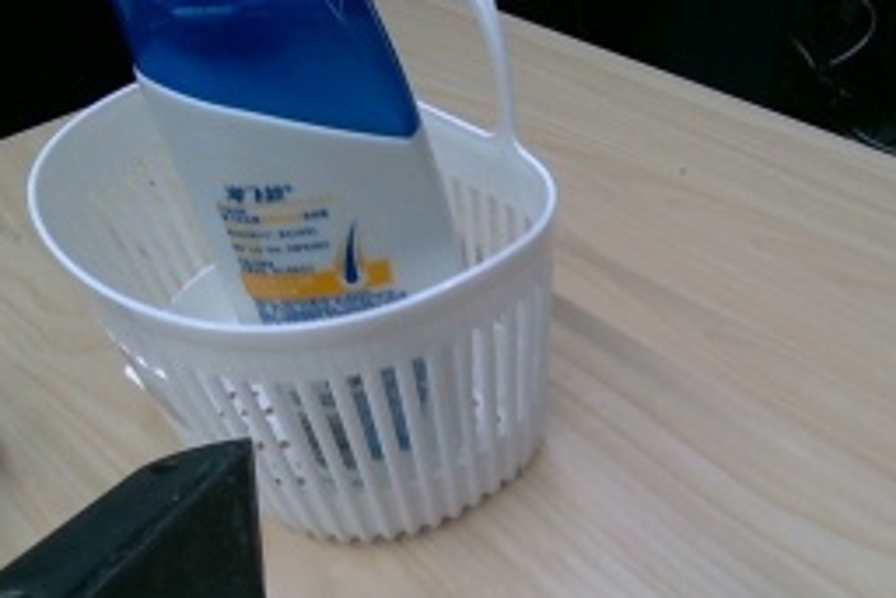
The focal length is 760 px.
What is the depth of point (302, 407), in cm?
19.6
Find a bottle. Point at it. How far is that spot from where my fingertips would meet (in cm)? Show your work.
Where the fingertips would meet: pixel (594, 456), depth: about 11.2 cm
Bottle: pixel (271, 75), depth: about 15.1 cm
Forward = object depth - fingertip depth = 15.1 - 11.2 = 3.9 cm
Right of the fingertips: about -6.1 cm
Down from the fingertips: about -7.4 cm
Distance = sqrt(forward^2 + right^2 + down^2) = sqrt(3.9^2 + (-6.1)^2 + (-7.4)^2) = 10.4 cm
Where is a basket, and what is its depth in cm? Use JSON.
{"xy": [383, 400], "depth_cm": 19.7}
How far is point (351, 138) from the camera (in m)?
0.161
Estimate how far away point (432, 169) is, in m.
0.176
